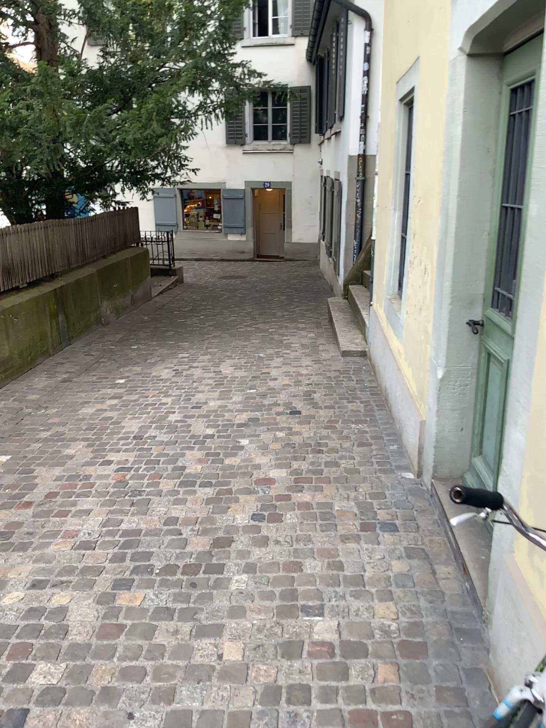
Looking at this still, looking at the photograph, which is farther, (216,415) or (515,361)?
(216,415)

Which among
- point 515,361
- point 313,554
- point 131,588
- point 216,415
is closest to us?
point 515,361

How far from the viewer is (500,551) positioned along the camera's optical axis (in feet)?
6.12

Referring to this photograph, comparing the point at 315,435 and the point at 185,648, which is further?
the point at 315,435

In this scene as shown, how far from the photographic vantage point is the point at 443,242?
2.88 meters

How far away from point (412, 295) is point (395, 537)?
1467mm

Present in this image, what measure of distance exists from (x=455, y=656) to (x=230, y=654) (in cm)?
77

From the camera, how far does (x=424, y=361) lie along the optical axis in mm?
3383

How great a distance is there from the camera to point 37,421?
4.64 m

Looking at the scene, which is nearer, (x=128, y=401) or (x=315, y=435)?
(x=315, y=435)

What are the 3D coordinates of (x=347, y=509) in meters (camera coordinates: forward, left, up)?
(3.07, -0.38, -0.78)

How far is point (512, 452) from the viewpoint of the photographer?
78.4 inches

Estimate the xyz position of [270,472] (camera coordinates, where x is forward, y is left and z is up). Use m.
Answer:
(3.55, 0.01, -0.68)

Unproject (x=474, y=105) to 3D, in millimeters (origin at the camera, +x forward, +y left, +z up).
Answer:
(2562, -862, 1064)

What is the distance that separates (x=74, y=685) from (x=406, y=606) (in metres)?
1.22

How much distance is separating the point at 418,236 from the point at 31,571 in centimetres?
262

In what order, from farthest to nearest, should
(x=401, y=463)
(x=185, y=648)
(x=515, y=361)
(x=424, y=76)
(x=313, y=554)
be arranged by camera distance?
1. (x=401, y=463)
2. (x=424, y=76)
3. (x=313, y=554)
4. (x=185, y=648)
5. (x=515, y=361)

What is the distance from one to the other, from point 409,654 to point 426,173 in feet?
7.70

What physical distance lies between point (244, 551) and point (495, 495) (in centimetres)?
184

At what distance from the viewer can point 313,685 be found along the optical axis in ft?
6.41

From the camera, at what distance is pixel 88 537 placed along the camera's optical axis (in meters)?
2.91

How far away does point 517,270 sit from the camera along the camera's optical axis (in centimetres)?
229

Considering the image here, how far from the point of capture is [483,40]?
241 cm
